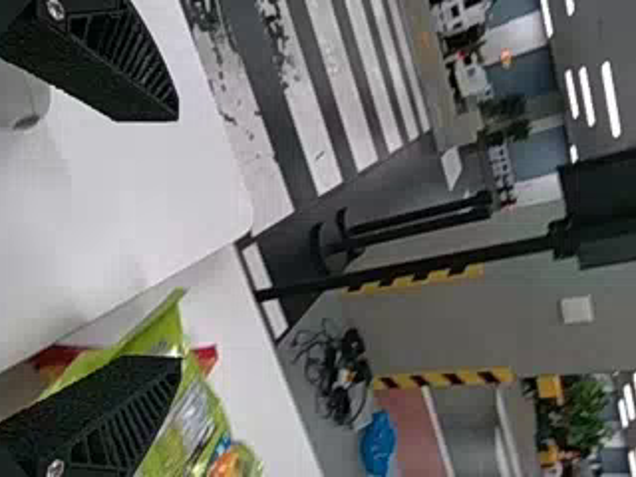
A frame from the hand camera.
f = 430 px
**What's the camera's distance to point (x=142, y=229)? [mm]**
413 mm.

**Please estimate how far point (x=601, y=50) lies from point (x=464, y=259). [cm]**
Looks like 761.9 cm.

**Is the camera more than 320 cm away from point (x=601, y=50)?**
Yes.

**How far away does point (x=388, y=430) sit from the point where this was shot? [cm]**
Roughly 246.1 cm.

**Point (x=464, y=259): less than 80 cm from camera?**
No.

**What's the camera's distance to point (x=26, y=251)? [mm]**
320 mm, roughly.

